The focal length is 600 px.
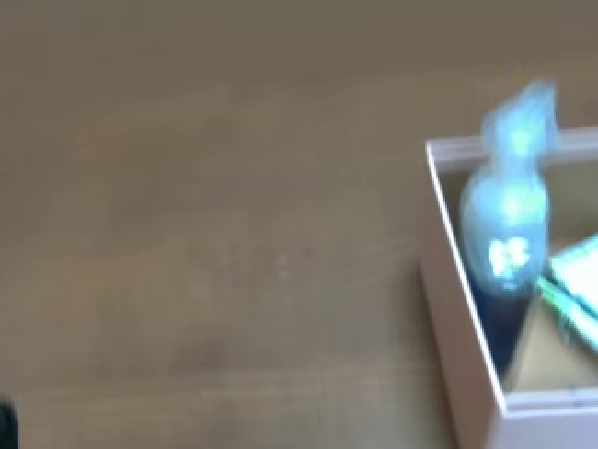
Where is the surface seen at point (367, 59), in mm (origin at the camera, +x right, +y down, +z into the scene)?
(75, -180, 651)

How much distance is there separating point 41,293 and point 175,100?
0.28 metres

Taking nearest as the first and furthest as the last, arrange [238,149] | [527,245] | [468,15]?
1. [527,245]
2. [238,149]
3. [468,15]

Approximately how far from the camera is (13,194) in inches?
22.12

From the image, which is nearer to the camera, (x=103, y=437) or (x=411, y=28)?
(x=103, y=437)

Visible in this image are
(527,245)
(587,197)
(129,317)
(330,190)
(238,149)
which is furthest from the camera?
(238,149)

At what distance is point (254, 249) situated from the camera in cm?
47.6

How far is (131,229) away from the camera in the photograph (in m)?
0.51

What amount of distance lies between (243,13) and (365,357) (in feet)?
1.26

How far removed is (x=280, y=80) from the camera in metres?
0.66

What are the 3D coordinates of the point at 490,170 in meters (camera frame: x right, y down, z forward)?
(0.098, -0.028, 0.304)

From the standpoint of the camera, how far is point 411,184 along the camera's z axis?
51.5 centimetres

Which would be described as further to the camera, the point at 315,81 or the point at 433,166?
the point at 315,81

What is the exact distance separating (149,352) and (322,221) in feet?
0.56

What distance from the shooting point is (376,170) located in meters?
0.54

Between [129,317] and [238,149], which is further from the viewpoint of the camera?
[238,149]

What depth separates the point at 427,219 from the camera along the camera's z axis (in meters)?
0.39

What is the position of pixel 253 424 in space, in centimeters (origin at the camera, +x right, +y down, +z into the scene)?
(-2.8, 12.1, 36.4)

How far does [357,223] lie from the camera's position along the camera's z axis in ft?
1.59

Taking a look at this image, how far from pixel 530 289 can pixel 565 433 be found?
78 mm

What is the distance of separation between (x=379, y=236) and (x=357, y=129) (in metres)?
0.15

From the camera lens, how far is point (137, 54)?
63.1 cm

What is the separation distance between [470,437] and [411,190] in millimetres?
247
